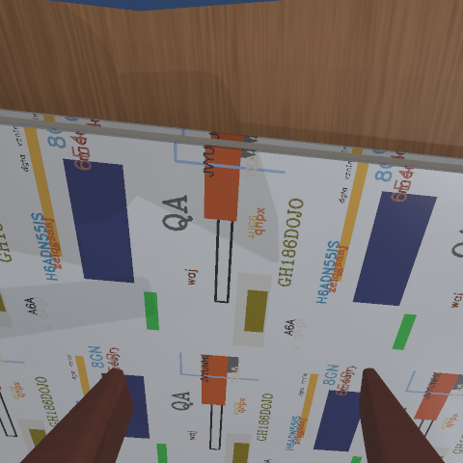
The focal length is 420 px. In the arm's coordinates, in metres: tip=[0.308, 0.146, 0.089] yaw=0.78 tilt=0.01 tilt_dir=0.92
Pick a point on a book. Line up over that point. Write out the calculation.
Book: at (235, 282)
Going straight down, the gripper lands at: (254, 278)
Error right in the picture ≈ -0.006 m
Error up in the picture ≈ -0.001 m
Picture right, in the arm's axes = (cos(yaw), sin(yaw)) = (cos(0.78), sin(0.78)) = (0.711, 0.703)
Picture up, in the arm's axes = (-sin(yaw), cos(yaw)) = (-0.703, 0.711)
Move = error right * picture right + error up * picture up = -0.006 * (0.711, 0.703) + (-0.001) * (-0.703, 0.711) = (-0.004, -0.005) m
Target = tip + move = (0.308, 0.146) + (-0.004, -0.005) = (0.304, 0.141) m
Distance to move = sqrt((-0.004)^2 + (-0.005)^2) = 0.006 m
Lined up to begin with (within 0.02 m)? 0.006 < 0.02, so yes
